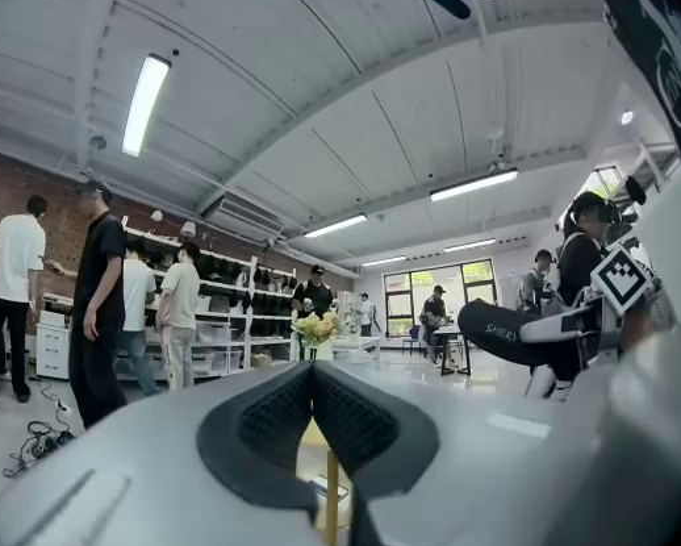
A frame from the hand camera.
How far into the scene is the surface at x=462, y=169, counting from the camera?
2.57 m.
Compute the norm of the vector from the surface at x=423, y=144 to the surface at x=485, y=226.
3.19 m.
What's the z-distance of the surface at x=464, y=225 from the camera?
4.36 m.
Where along the depth axis is the surface at x=485, y=226, counting from the camera?
4.19 m.
how far away is the surface at x=402, y=240 from the surface at x=172, y=238
5.00 m.
Measure the straight-line distance from the surface at x=462, y=169 to the surface at x=266, y=167.
2.87 m.
